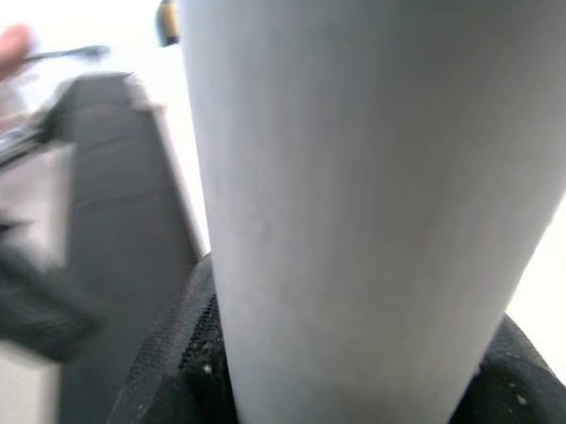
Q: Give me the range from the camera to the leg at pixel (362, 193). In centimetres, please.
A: 4.2 cm
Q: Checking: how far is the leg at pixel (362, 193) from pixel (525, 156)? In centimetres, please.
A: 1.8 cm
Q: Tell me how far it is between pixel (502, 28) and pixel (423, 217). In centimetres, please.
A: 2.0 cm
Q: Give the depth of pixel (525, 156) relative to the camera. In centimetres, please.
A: 4.0 cm
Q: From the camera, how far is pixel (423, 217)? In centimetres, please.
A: 4.3 cm
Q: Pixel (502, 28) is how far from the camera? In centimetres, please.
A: 3.5 cm
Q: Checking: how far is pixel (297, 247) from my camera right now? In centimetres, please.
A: 4.8 cm
